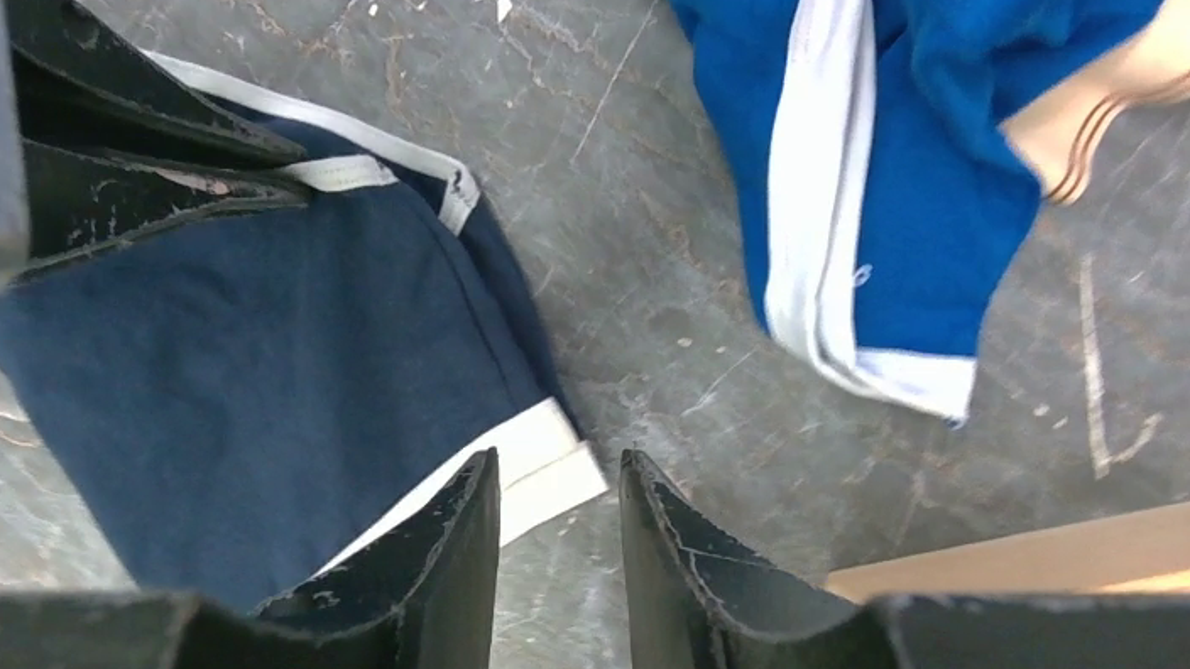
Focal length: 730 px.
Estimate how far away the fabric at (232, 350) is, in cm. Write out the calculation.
Physical size ≈ 15.4 cm
Edge pixels: (49, 446), (493, 216)
Apparent size = √((493 - 49)² + (446 - 216)²) = 500 px
Distance from the camera = focal length × physical size / apparent size = 730 × 15.4 / 500 = 22.5 cm
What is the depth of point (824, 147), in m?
0.19
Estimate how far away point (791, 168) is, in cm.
19.6
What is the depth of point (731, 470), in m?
0.23
